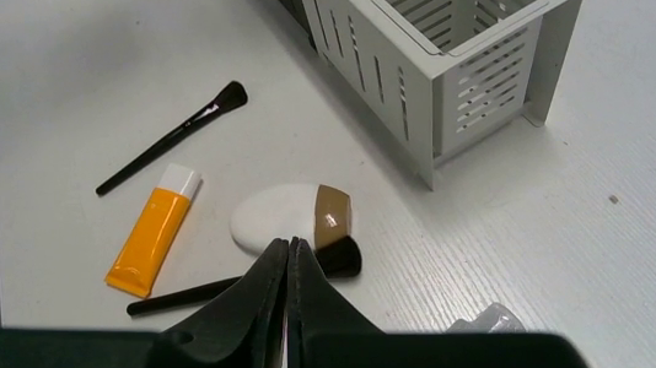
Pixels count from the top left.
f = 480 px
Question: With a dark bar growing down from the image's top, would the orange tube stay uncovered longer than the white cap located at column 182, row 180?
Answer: yes

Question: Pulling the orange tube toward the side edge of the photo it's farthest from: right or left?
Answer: right

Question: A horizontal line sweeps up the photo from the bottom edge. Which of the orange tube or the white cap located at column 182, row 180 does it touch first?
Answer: the orange tube

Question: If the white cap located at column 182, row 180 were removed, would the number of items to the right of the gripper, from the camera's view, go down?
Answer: no

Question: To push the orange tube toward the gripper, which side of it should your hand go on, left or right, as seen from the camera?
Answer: left

